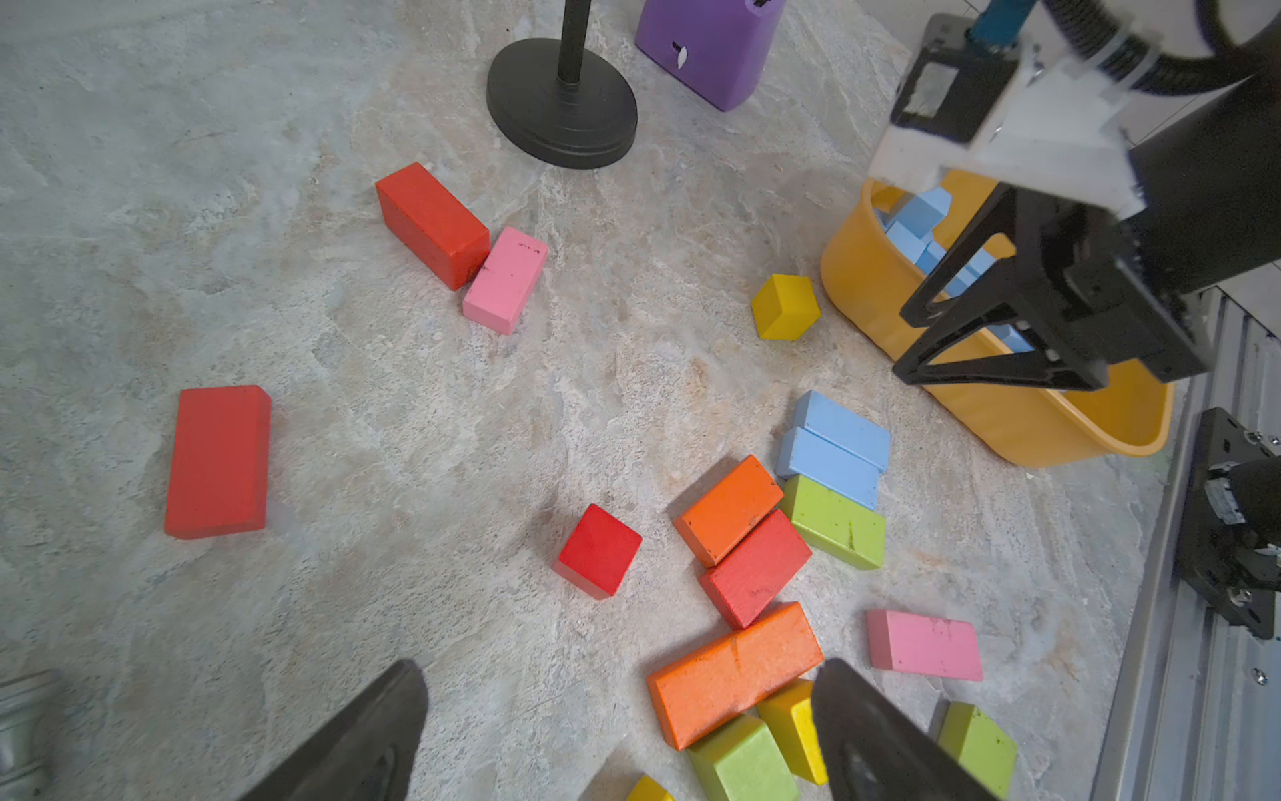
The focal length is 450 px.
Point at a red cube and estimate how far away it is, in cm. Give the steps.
Position in the image: (600, 553)
Edges: (570, 536), (627, 571)
Span in pixels = sqrt((627 - 570)**2 + (571 - 536)**2) = 67 px
Real span ~ 2.9 cm
Distance from the camera = focal length * real span / span in pixels = 450 * 2.9 / 67 = 19.5 cm
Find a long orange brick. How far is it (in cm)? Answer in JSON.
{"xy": [734, 671], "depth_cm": 20.8}
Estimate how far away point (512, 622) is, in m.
0.204
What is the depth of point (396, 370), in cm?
23.2
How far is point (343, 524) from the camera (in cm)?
20.1
